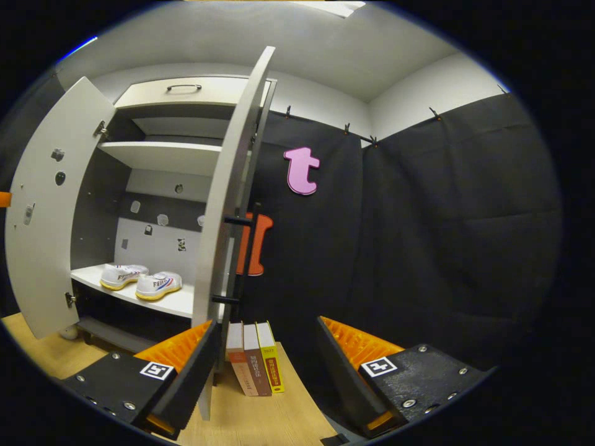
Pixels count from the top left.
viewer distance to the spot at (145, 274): 49.7 centimetres.
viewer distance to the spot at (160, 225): 60.8 centimetres.
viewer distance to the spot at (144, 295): 33.7 centimetres.
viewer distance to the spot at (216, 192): 16.3 centimetres.
